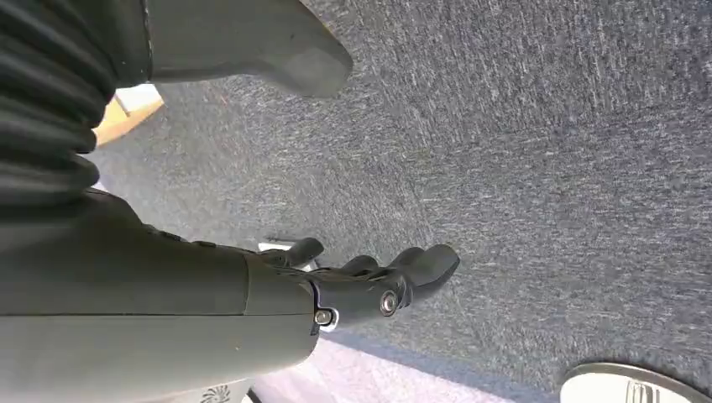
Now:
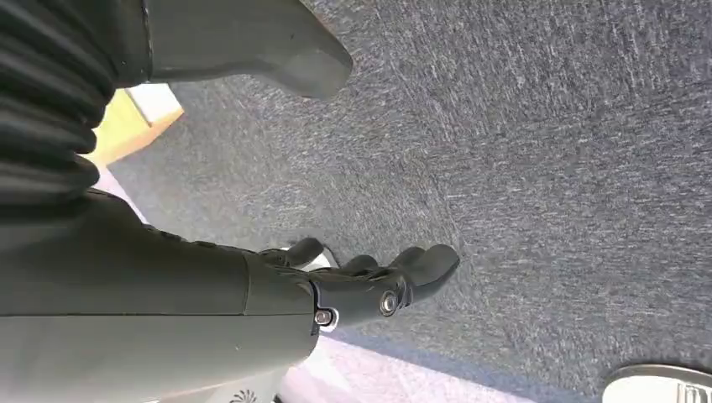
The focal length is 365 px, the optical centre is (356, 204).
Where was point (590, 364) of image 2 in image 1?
[551, 362]
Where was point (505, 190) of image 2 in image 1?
[478, 196]
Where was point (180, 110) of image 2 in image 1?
[160, 101]
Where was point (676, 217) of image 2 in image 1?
[629, 227]
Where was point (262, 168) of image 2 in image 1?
[242, 163]
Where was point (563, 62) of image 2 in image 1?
[534, 79]
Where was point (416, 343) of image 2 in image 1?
[389, 340]
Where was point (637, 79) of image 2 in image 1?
[599, 99]
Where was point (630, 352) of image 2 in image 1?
[586, 351]
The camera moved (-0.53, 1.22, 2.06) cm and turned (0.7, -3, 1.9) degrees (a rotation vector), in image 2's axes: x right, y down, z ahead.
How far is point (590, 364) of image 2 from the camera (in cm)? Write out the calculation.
Match in image 1: (551, 362)
Lens distortion: small
Corrected for the turn = (551, 362) rotated by (-0.7, 3, -1.9) degrees = (583, 365)
Shift in x = 583 - 590 = -7 px, too small to triangulate
Estimated depth: about 87.1 cm
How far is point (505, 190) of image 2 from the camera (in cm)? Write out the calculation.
Match in image 1: (478, 196)
Lens distortion: small
Corrected for the turn = (478, 196) rotated by (-0.7, 3, -1.9) degrees = (499, 196)
Shift in x = 499 - 505 = -6 px, too small to triangulate
Estimated depth: about 74.4 cm
